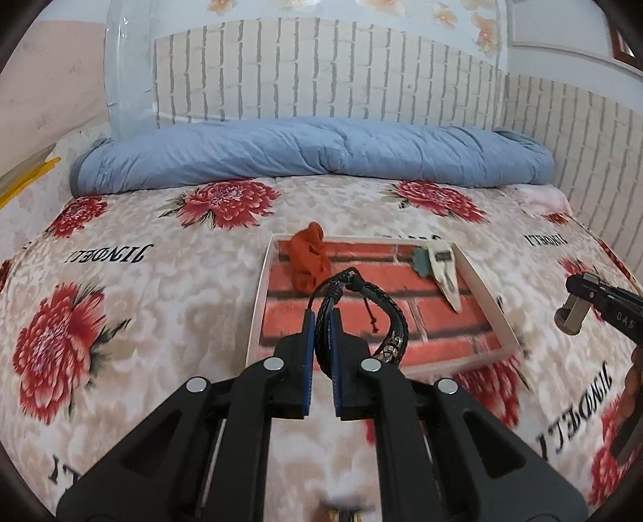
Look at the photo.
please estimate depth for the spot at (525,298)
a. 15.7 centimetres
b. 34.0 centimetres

b.

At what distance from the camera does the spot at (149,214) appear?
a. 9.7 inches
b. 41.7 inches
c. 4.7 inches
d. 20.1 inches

d.

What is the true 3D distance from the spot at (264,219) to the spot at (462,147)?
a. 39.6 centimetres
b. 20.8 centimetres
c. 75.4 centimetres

c.

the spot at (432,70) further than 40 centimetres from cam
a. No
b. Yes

b.

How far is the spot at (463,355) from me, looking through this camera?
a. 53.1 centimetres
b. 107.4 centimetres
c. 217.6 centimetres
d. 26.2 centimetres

d.

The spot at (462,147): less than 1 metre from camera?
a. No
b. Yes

b.

